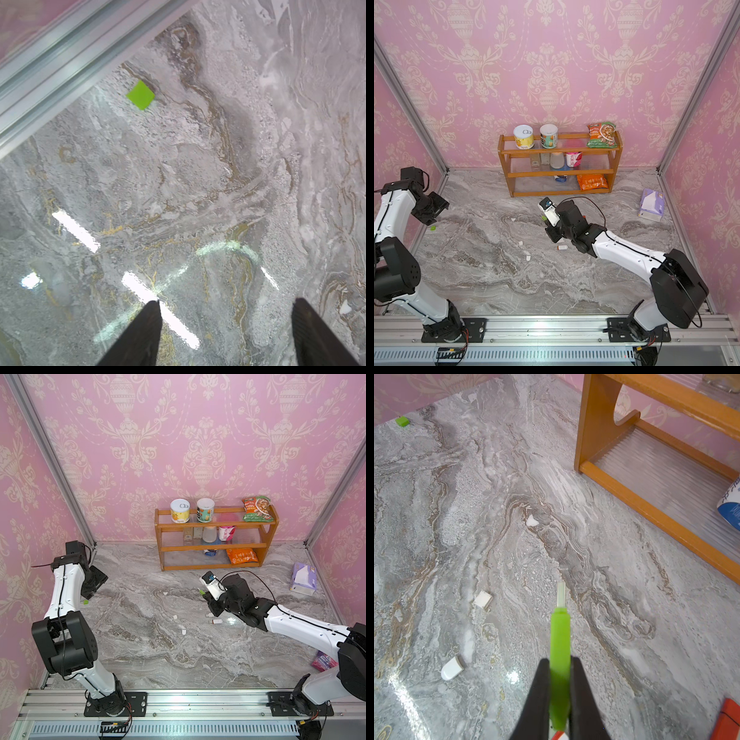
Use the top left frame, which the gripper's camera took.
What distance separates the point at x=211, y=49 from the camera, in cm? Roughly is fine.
21cm.
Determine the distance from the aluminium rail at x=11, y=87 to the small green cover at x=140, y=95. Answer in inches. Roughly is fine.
4in.
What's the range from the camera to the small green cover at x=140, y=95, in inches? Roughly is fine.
8in.
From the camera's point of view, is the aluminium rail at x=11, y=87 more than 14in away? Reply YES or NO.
NO.
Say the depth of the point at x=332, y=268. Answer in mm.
259mm.
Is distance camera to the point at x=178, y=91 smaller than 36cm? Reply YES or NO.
YES.
